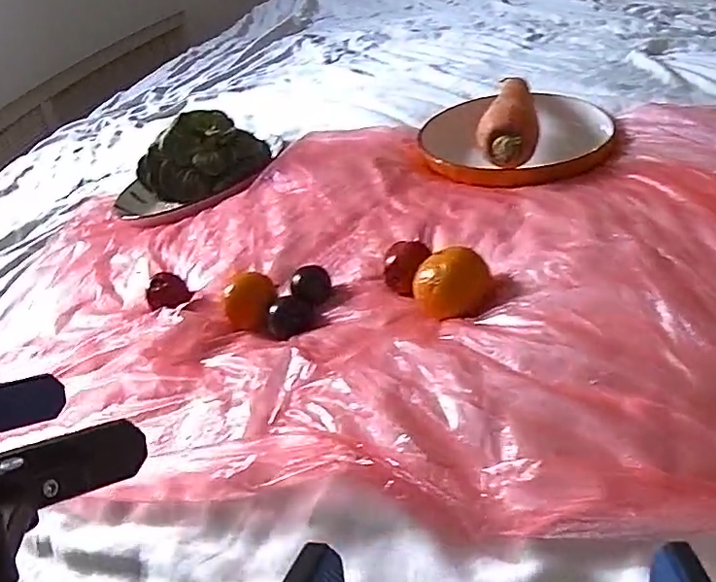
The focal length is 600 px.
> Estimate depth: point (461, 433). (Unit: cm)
25 cm
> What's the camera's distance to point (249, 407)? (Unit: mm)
303 mm
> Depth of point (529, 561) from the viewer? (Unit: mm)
196 mm
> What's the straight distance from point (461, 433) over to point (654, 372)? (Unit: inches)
4 in
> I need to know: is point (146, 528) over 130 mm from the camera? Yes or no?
yes
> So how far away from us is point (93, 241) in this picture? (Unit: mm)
535 mm
